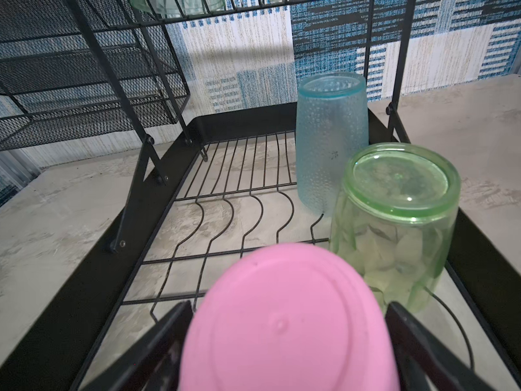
fingertip distance (the opaque pink cup at (287,329)): 3.6 centimetres
axial distance tip to the dish rack at (83,311): 4.5 centimetres
sideways alignment to the dish rack at (83,311): left: 14.7 centimetres
